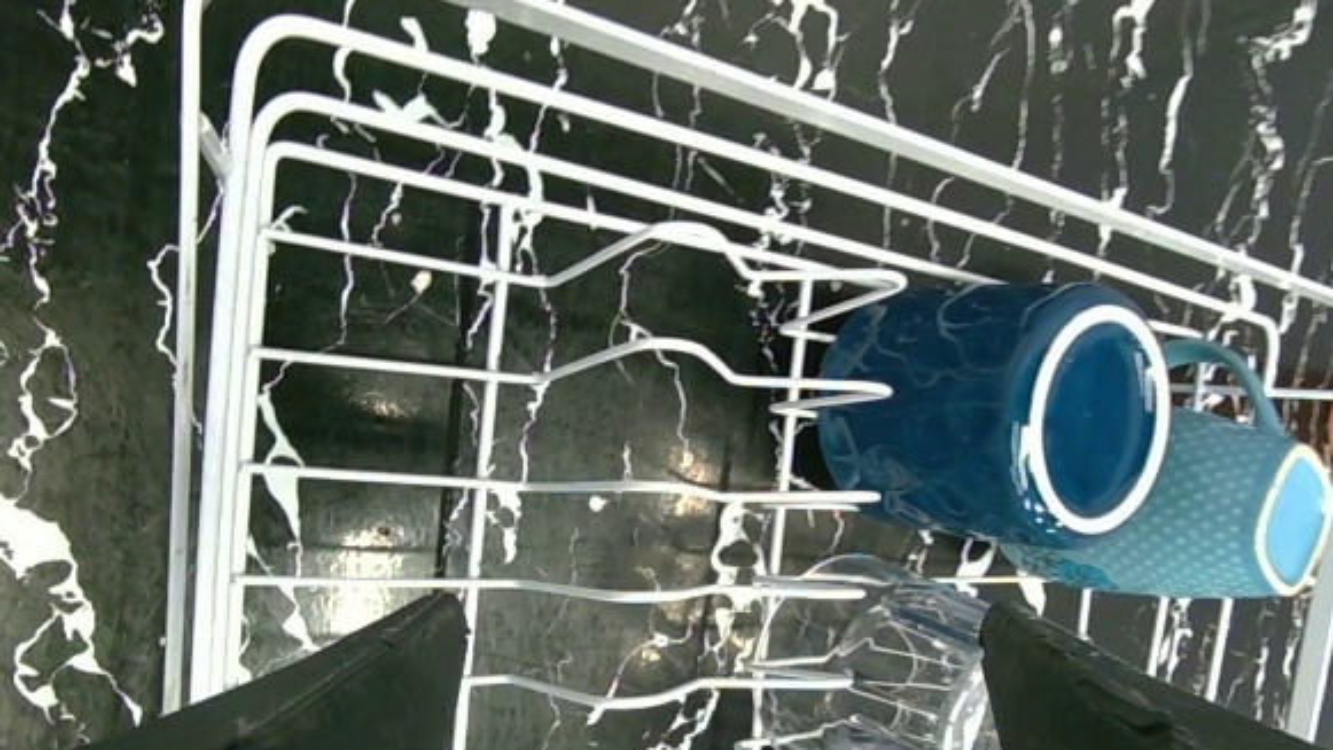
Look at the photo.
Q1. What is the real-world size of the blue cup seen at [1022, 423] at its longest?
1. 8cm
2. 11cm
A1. 2

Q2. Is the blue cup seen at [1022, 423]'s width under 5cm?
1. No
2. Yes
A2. 1

